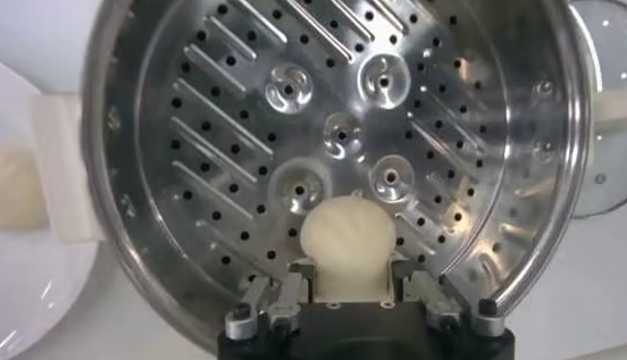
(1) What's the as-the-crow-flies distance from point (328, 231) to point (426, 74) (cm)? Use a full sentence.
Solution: A string stretched from point (328, 231) to point (426, 74) would measure 15 centimetres.
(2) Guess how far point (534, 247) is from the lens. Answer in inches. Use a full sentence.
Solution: Point (534, 247) sits 10 inches from the camera.
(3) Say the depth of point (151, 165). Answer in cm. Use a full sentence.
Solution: The z-distance from the camera to point (151, 165) is 26 centimetres.
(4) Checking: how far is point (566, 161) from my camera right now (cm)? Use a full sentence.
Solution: From the lens, point (566, 161) is about 25 centimetres away.
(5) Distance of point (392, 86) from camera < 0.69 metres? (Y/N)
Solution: Y
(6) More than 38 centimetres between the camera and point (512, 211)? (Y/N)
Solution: N
